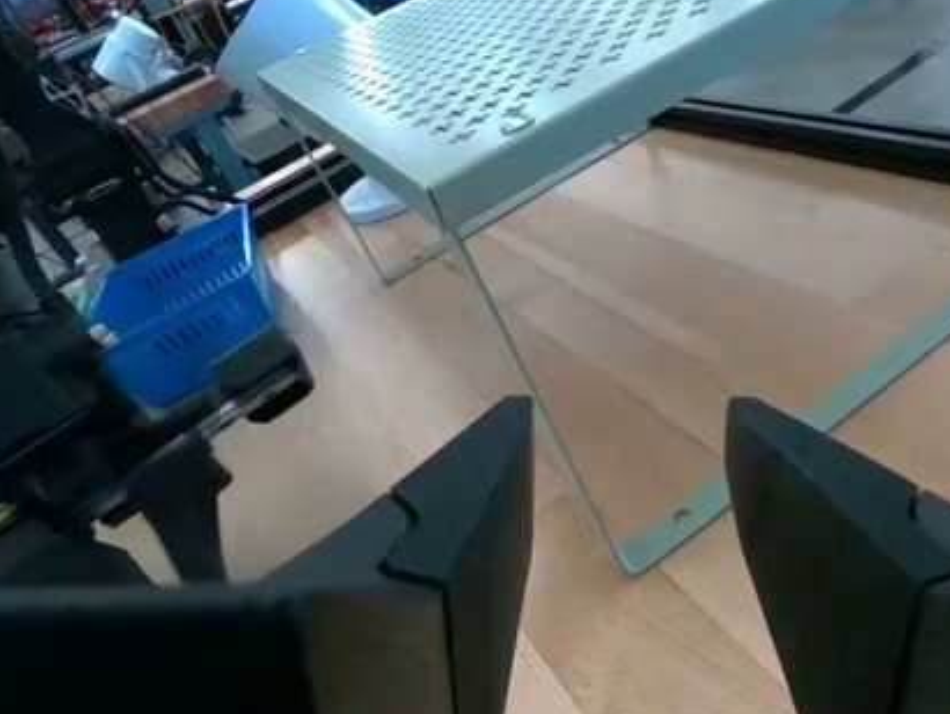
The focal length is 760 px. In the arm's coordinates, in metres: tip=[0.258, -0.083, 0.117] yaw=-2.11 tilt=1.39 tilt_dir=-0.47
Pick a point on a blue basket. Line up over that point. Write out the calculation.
Blue basket: pixel (214, 307)
Where the gripper would land: below the picture
Gap right in the picture ≈ -0.274 m
Gap up in the picture ≈ 0.301 m
Picture right, in the arm's axes = (cos(yaw), sin(yaw)) = (cos(-2.11), sin(-2.11)) = (-0.513, -0.858)
Picture up, in the arm's axes = (-sin(yaw), cos(yaw)) = (0.858, -0.513)
Move = gap right * picture right + gap up * picture up = -0.274 * (-0.513, -0.858) + 0.301 * (0.858, -0.513) = (0.399, 0.081) m
Target = tip + move = (0.258, -0.083) + (0.399, 0.081) = (0.657, -0.002) m
Length of the move = sqrt(0.399^2 + 0.081^2) = 0.407 m
Lined up before the move (within 0.02 m)? 0.407 >= 0.02, so no
